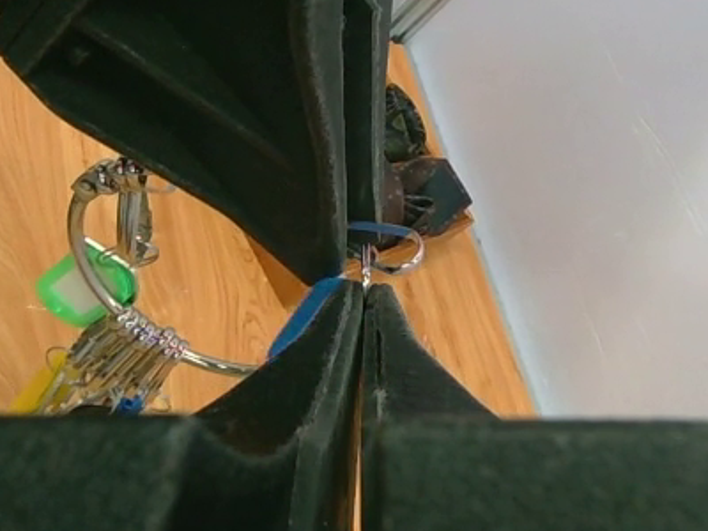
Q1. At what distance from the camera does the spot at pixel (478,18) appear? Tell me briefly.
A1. Measured from the camera, the spot at pixel (478,18) is 0.868 meters away.

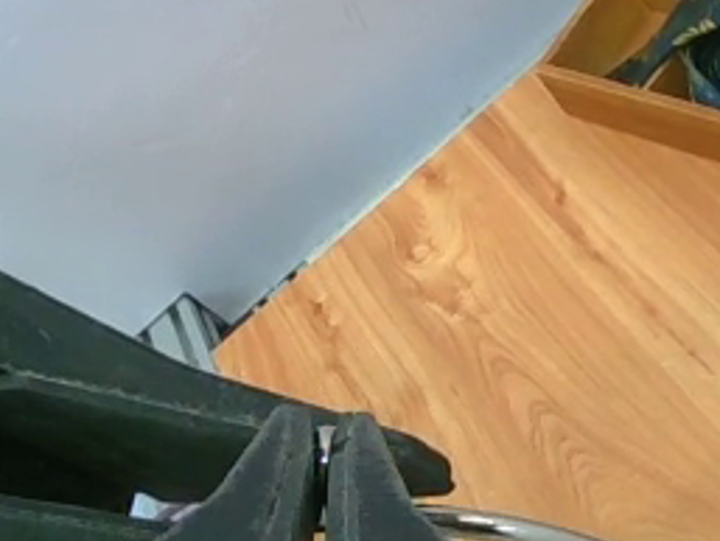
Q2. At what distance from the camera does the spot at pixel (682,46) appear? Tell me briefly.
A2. Measured from the camera, the spot at pixel (682,46) is 0.597 meters away.

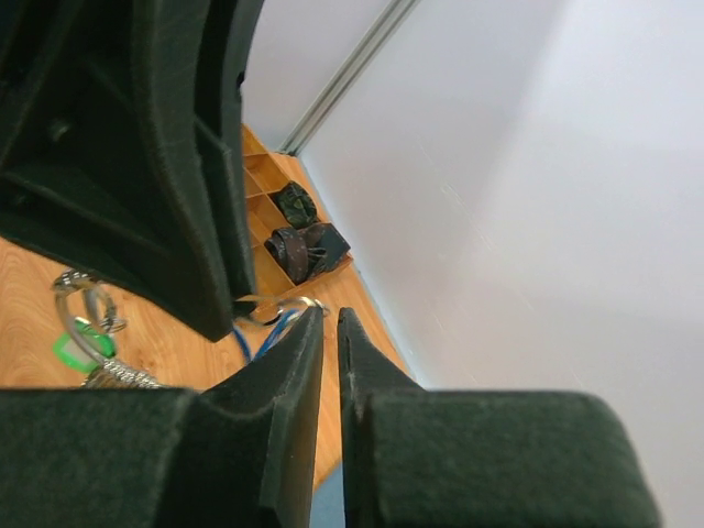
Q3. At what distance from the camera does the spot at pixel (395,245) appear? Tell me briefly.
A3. Measured from the camera, the spot at pixel (395,245) is 0.811 meters away.

